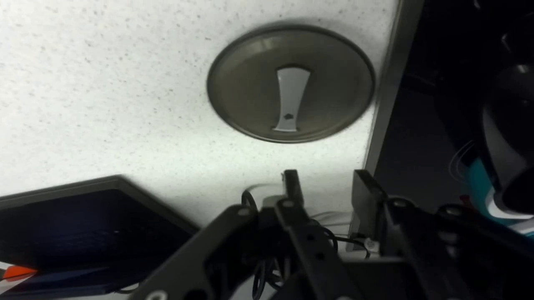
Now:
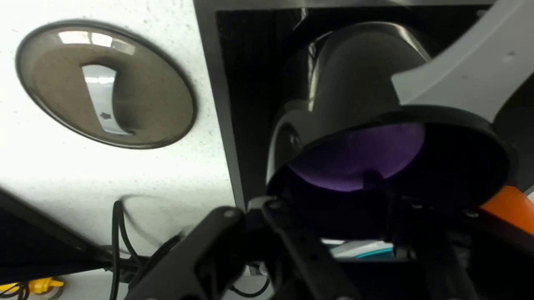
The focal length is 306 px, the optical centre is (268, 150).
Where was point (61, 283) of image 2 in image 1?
hidden
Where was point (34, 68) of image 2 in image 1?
[225, 77]
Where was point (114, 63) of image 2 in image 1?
[309, 64]
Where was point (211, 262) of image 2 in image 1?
on the gripper
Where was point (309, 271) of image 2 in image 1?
on the gripper
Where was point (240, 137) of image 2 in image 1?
[398, 121]
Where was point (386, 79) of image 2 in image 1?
out of view
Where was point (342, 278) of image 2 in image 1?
on the gripper
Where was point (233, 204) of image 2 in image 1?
[355, 185]
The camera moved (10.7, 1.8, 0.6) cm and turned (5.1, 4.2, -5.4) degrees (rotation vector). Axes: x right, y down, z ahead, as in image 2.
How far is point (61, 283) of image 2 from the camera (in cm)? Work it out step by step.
Same point in image 1: hidden, so can't triangulate
Depth ≈ 55.3 cm
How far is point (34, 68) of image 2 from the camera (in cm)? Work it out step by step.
Same point in image 1: (225, 77)
Lens distortion: small
With the camera's turn undone = (225, 77) rotated by (-5.1, -4.2, 5.4) degrees = (209, 100)
Disparity in x = 209 - 34 = 175 px
Pixels from centre = 209 - 268 = -59 px
Depth = (focal length * move right - pixels from centre * move ahead) / disparity = (306 * 10.7 - (-59) * 0.6) / 175 = (3274.2 - (-35.4)) / 175 = 3309.6 / 175 = 18.9 cm
